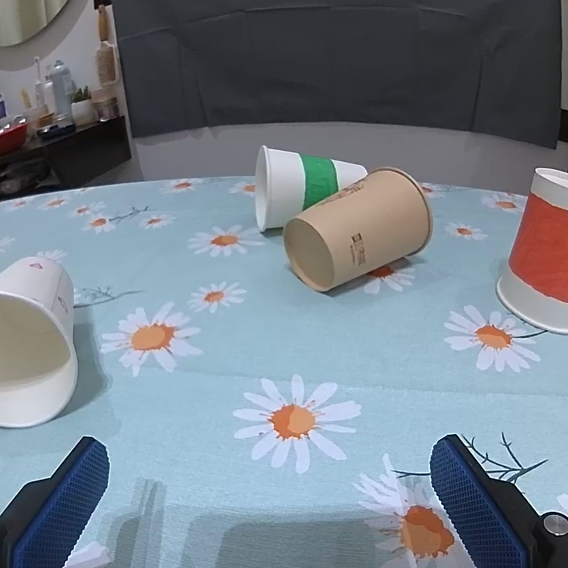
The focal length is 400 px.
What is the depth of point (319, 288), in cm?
26.0
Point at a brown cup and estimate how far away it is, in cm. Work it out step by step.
Position in the image: (376, 221)
Opposite edges: (341, 191), (374, 268)
Size in pixels = sqrt((374 - 341)^2 + (268 - 191)^2) = 84 px
True size: about 5.4 cm
Depth = focal length * true size / size in pixels = 400 * 5.4 / 84 = 25.7 cm
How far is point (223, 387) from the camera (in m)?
0.195
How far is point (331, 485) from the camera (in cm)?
14.6
